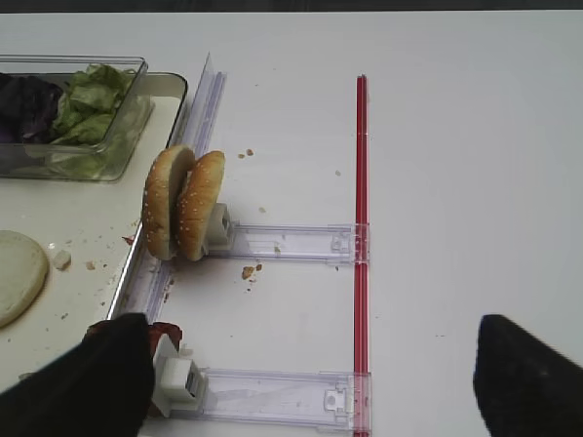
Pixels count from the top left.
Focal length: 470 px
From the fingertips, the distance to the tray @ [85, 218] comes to 377 mm.
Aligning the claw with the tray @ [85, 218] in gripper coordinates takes 205 mm to the left and 85 mm down.
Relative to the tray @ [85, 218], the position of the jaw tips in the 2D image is lower.
